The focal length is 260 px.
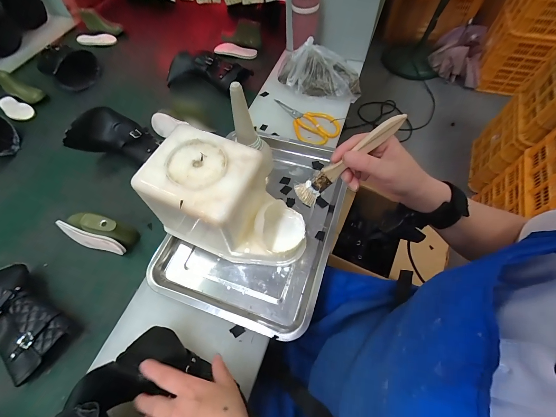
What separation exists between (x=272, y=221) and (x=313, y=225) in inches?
3.33

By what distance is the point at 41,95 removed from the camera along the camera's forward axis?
789 mm

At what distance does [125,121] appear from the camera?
626 mm

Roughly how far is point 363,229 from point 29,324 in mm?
1138

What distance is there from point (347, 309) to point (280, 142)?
37.2cm

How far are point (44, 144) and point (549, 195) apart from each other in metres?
1.58

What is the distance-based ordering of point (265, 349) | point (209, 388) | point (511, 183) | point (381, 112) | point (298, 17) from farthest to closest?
point (381, 112) > point (511, 183) > point (298, 17) > point (265, 349) > point (209, 388)

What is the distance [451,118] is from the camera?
181.3cm

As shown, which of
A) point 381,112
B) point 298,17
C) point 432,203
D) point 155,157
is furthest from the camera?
point 381,112

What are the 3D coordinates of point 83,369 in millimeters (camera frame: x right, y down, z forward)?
(-323, 268, 428)

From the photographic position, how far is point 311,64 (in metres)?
0.66

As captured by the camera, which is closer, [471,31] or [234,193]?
[234,193]

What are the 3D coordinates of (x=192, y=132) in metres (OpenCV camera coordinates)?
(-0.128, -0.114, 0.384)

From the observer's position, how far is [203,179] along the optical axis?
34.8 centimetres

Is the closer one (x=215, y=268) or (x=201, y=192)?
(x=201, y=192)

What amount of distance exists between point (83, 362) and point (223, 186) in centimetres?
39.5

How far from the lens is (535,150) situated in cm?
105.5

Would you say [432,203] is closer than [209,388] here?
No

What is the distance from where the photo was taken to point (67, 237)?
54.4cm

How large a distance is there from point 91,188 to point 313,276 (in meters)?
0.55

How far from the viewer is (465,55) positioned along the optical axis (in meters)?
2.04

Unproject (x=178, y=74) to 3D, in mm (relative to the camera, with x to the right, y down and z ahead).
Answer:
(-287, -388, 742)

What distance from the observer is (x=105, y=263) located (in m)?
0.53
